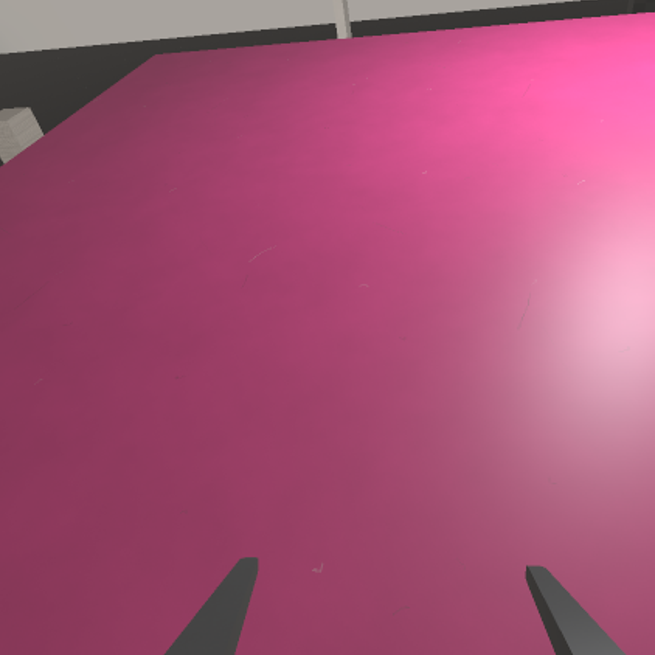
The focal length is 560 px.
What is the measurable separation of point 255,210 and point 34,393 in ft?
0.818

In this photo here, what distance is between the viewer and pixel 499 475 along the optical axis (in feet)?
0.921

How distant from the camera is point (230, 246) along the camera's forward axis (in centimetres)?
49.7

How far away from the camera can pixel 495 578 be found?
242 mm

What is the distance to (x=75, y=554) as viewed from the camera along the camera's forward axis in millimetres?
290

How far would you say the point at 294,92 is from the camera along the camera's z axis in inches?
30.26

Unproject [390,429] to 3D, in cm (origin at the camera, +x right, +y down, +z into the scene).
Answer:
(3.6, 5.8, 31.6)

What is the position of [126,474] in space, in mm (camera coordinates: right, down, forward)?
(-114, 84, 324)

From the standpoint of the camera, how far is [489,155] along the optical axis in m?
0.546

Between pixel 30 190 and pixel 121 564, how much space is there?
1.693ft

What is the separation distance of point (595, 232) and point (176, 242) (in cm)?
35.0

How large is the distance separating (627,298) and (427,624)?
0.250 metres

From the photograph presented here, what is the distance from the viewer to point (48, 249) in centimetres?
54.5

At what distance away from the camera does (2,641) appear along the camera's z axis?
0.261 m

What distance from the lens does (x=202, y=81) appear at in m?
0.866

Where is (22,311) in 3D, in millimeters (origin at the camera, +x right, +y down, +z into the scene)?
(-245, -12, 472)
